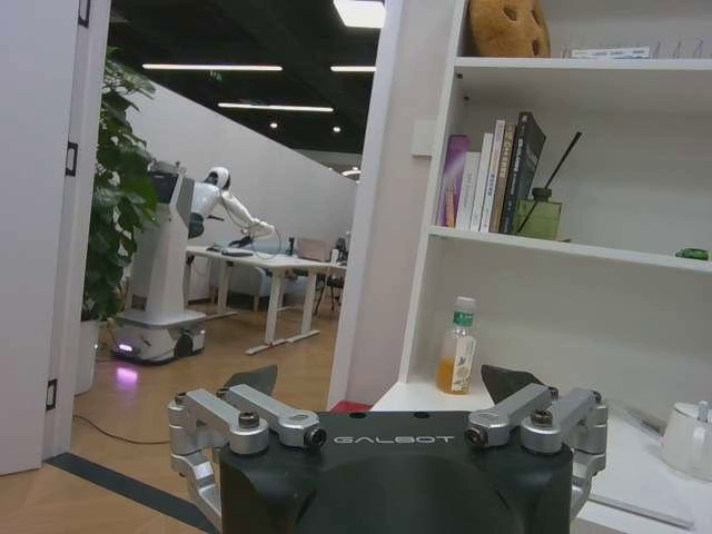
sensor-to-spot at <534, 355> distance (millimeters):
1071
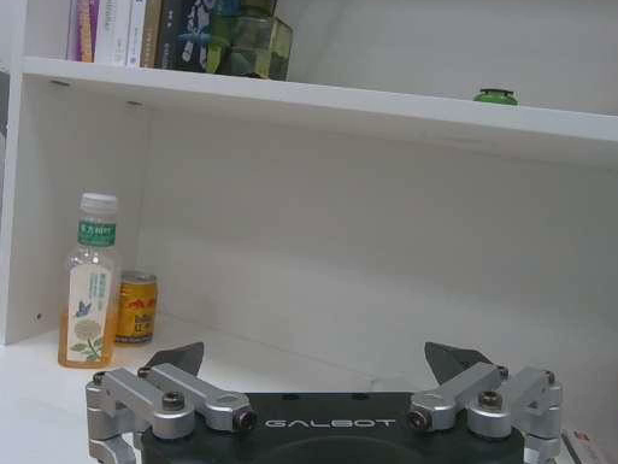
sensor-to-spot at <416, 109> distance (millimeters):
391
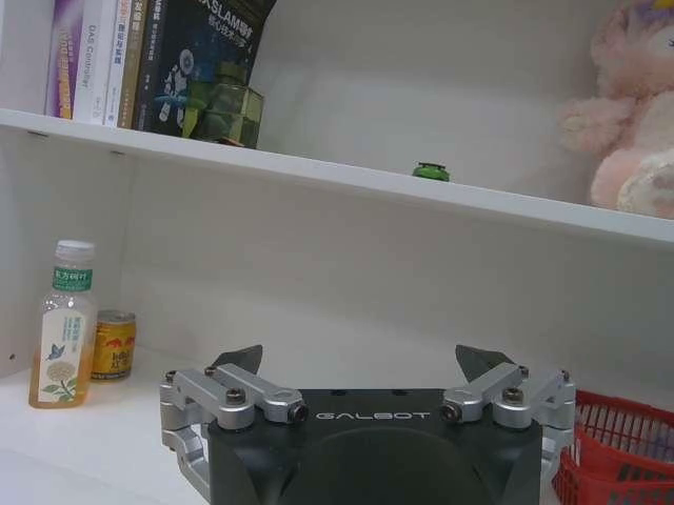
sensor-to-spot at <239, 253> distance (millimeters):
677
